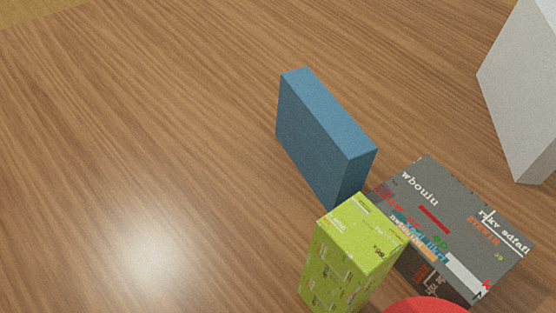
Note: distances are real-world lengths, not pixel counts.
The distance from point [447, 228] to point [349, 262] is 14.4 cm.
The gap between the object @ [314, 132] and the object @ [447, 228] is 1.2 cm.
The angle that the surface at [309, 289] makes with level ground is 90°.
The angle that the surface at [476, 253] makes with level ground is 0°.
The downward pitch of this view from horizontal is 51°.
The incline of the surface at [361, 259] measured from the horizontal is 1°.
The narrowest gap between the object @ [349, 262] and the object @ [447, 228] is 4.7 cm.
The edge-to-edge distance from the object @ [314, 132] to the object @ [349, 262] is 5.2 cm.
